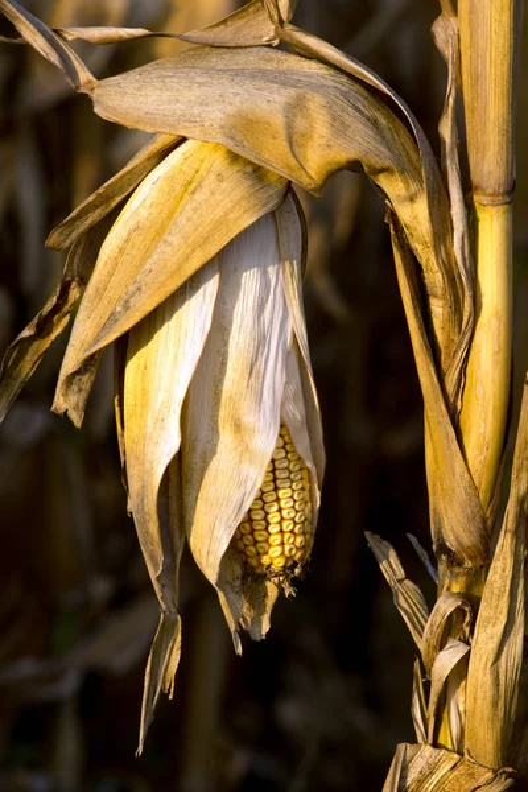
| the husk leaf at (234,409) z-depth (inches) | 29.4 |
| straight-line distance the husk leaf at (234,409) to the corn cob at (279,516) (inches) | 2.3 |
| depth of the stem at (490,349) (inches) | 28.5 |
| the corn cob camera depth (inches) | 29.9 |
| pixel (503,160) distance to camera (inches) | 27.9 |
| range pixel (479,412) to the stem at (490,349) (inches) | 1.2 |
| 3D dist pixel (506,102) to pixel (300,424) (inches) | 7.2 |
